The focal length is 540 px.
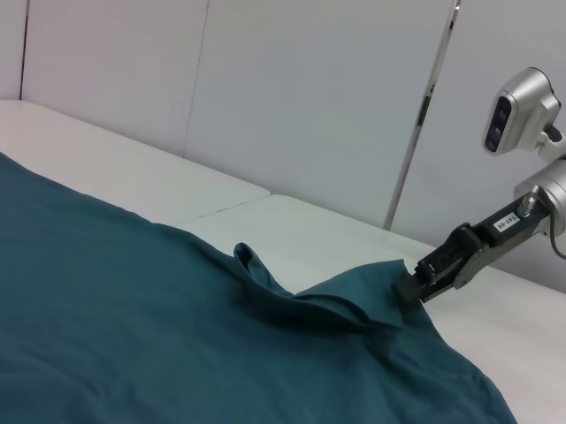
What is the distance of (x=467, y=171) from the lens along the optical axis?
74.1 cm

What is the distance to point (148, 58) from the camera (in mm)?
925

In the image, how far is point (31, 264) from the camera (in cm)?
45.9

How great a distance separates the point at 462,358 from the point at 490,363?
0.05 metres

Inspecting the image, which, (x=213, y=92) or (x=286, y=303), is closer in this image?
(x=286, y=303)

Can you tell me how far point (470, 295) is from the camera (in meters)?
0.62

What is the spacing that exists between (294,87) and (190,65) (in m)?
0.19

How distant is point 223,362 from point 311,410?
2.79 inches

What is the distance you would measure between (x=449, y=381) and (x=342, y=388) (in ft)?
0.29

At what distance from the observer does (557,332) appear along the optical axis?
58.1cm

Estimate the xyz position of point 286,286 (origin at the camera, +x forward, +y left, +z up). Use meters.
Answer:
(0.535, -0.010, -0.071)

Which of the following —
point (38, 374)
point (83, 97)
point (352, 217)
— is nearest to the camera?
point (38, 374)

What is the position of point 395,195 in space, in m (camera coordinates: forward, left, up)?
(0.790, -0.174, 0.029)

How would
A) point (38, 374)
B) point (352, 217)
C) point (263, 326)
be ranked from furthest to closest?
point (352, 217), point (263, 326), point (38, 374)

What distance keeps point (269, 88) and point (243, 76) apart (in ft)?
0.16

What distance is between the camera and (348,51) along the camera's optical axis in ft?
2.54

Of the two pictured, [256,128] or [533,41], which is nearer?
[533,41]

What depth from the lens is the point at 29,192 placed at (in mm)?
608

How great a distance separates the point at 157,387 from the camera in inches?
13.53

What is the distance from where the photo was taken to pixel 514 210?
483 millimetres

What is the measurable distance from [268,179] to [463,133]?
0.31m

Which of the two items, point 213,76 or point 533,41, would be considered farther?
point 213,76

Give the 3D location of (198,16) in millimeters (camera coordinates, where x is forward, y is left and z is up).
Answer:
(868, 126, 320)
